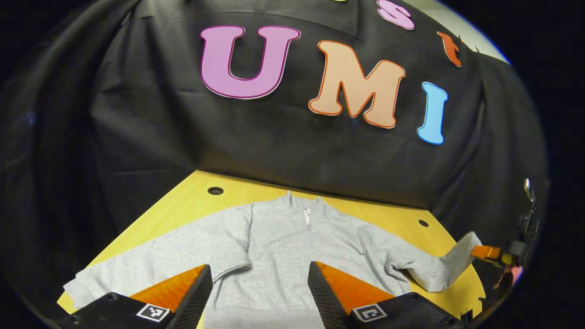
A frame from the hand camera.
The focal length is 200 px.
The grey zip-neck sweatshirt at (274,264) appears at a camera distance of 34 cm.
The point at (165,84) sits 51 cm from the camera.
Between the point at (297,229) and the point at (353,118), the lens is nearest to the point at (297,229).
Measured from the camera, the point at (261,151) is 65 cm away.
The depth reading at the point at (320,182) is 69 cm.
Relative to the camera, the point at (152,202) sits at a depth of 61 cm.
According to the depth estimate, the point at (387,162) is 65 cm from the camera.
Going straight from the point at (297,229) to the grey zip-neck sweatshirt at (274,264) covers 15 cm.
